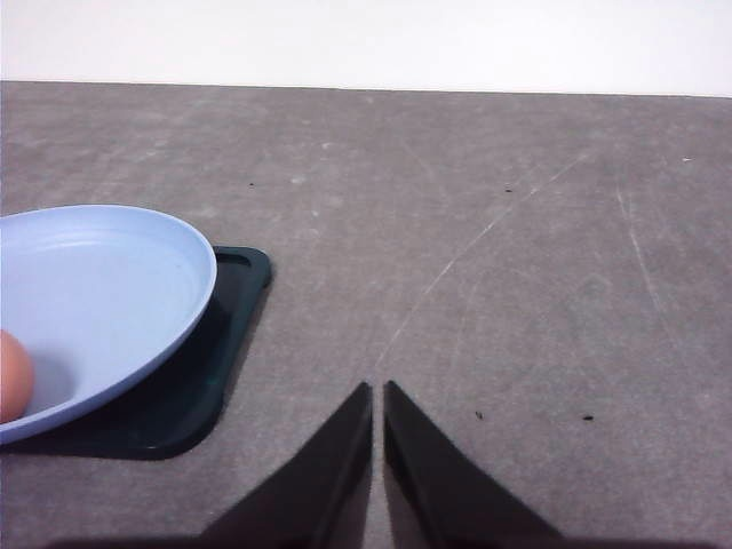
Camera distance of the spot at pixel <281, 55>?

66.2cm

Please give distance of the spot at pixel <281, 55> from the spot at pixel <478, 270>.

45.6cm

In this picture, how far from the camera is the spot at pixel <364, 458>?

9.1cm

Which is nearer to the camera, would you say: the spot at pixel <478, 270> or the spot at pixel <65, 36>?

the spot at pixel <478, 270>

